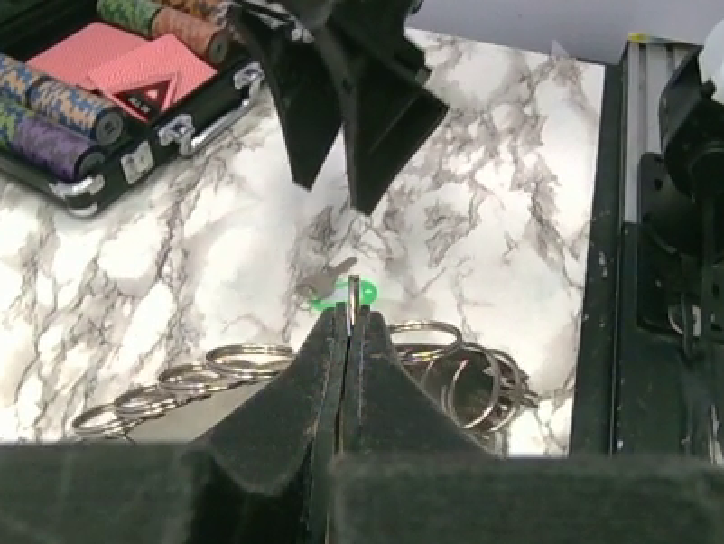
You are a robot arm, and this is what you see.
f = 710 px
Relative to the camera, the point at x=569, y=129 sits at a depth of 65.3cm.
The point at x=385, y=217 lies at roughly 56.7cm from the camera.
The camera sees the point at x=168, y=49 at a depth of 64.9cm.
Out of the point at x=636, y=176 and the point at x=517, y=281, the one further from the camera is the point at x=636, y=176.
